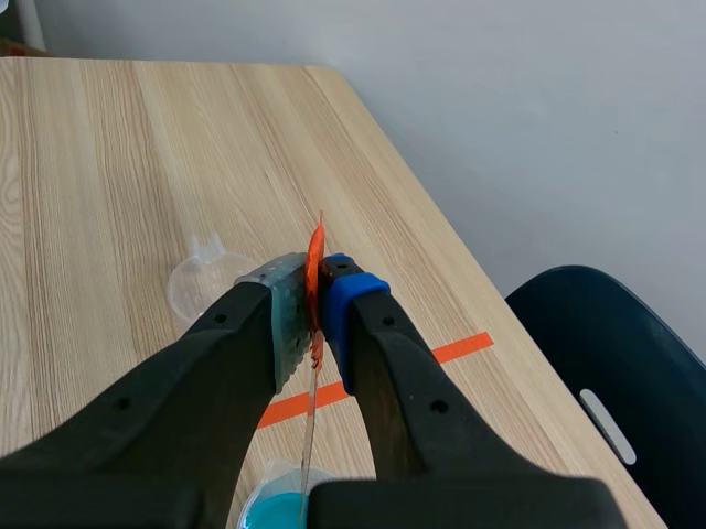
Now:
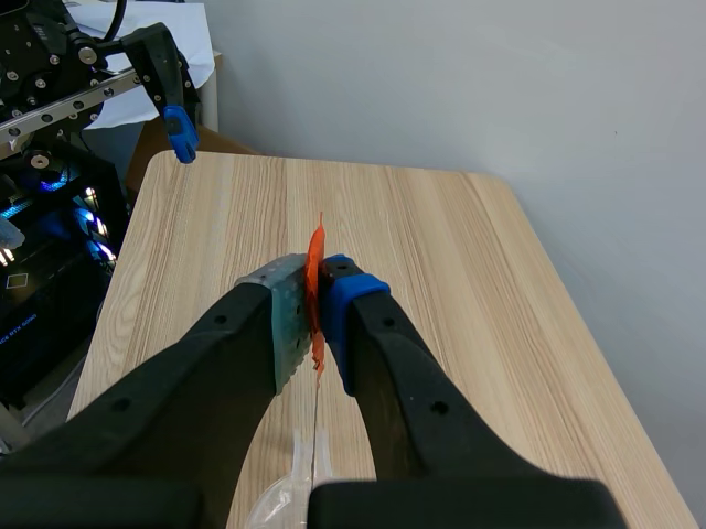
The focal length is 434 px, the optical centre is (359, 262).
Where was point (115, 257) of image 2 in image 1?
out of view
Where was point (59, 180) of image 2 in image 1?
out of view
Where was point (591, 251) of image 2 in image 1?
[414, 123]
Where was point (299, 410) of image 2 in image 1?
[192, 245]
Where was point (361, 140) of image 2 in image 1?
[203, 46]
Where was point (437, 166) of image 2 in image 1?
[278, 64]
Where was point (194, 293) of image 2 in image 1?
[74, 175]
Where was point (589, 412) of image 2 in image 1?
[413, 220]
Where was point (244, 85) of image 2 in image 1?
out of view
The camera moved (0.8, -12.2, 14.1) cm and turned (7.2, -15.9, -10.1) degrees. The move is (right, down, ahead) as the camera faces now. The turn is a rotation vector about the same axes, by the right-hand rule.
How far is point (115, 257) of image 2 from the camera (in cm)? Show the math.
Same point in image 1: out of view, so can't triangulate
Depth ≈ 117.6 cm
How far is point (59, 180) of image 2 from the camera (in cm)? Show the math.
Same point in image 1: out of view, so can't triangulate
Depth ≈ 93.1 cm
